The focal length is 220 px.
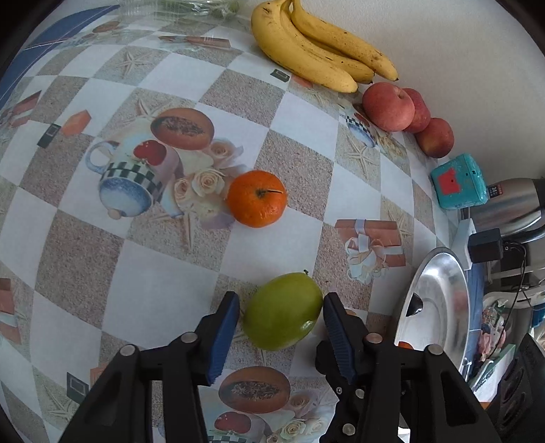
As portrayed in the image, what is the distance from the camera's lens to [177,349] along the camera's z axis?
6.2 cm

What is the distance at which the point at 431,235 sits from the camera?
23.6cm

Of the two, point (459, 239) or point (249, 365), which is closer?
point (249, 365)

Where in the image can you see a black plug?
[485, 245]

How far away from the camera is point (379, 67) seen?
21.7cm

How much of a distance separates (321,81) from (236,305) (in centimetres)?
24.4

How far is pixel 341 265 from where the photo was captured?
164 mm

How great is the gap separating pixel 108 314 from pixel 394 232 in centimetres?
25.8

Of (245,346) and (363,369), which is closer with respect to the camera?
(363,369)

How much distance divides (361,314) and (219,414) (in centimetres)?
13.8

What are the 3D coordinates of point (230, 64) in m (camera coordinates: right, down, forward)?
(-0.044, -0.165, 0.178)

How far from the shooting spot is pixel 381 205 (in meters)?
0.20

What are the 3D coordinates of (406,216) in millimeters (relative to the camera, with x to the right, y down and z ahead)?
(157, -9, 218)

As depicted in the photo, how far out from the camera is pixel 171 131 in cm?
13.9

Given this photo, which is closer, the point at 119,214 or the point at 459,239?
the point at 119,214

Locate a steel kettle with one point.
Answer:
(514, 207)

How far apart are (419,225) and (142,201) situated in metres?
0.29

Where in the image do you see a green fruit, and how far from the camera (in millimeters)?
(282, 310), 103 millimeters

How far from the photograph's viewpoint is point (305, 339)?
13.7cm

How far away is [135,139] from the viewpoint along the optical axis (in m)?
0.13

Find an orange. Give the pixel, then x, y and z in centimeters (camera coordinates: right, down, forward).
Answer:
(257, 198), at (-0.9, -1.3, 12.2)
